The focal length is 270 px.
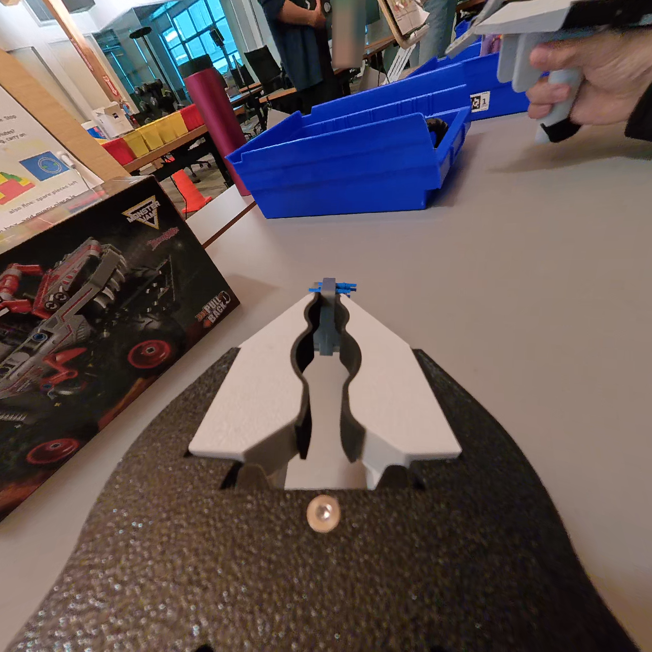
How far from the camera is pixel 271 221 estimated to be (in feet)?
1.49

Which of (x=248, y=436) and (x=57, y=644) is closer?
(x=57, y=644)

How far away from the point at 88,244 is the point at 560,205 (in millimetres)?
410

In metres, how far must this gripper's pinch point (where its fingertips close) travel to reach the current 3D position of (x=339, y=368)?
0.08

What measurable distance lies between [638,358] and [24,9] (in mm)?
8572

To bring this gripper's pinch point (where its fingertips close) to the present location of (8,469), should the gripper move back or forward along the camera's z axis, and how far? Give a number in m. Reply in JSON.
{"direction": "forward", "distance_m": 0.046}

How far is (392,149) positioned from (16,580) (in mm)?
454

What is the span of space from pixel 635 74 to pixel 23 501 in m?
0.61

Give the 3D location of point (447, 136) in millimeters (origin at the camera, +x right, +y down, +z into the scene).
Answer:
(154, -242, 348)

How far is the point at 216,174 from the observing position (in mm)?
4255

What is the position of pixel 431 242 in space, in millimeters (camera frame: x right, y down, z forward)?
(110, -88, 287)

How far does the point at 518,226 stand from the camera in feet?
0.87

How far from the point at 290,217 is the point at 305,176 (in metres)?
0.09

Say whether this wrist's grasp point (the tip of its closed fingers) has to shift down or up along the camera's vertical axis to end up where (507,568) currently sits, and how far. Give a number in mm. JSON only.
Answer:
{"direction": "down", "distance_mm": 53}

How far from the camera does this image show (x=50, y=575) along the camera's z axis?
16.8cm

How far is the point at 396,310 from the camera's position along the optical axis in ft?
0.77

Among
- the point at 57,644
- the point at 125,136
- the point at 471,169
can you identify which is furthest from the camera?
the point at 125,136

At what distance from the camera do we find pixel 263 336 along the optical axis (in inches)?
4.04

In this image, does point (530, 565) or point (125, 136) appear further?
point (125, 136)

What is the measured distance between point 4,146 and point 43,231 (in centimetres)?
19.9

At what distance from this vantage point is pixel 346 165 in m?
0.33

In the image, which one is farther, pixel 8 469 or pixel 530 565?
pixel 8 469

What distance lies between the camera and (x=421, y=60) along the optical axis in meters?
1.96

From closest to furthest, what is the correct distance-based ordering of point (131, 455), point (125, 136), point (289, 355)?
point (131, 455) → point (289, 355) → point (125, 136)

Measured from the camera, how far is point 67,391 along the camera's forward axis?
212 millimetres

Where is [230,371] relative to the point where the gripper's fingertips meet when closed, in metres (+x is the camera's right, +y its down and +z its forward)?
(-0.030, 0.029, -0.066)

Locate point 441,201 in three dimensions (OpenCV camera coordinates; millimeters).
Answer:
(143, -153, 337)
